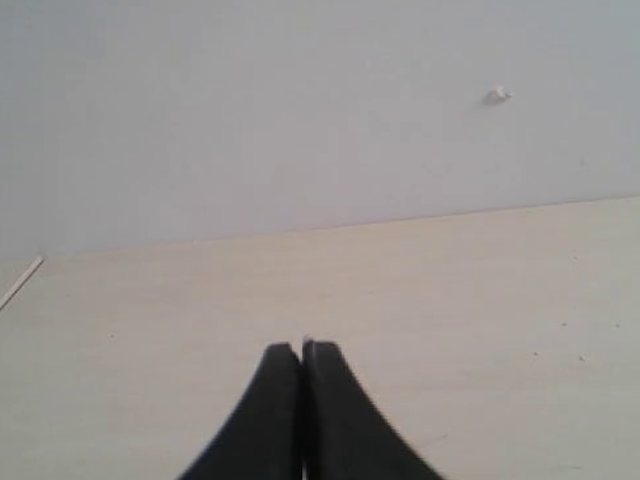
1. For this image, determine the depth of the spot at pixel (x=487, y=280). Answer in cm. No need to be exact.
~57cm
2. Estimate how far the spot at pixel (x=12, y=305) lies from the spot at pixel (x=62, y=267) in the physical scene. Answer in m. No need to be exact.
~0.08m
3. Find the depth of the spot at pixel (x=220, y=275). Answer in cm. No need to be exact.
~64cm
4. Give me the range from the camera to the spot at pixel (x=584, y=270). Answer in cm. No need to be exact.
~57cm
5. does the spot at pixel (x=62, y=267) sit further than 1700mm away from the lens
Nope
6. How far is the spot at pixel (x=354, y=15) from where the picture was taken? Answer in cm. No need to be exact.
~58cm
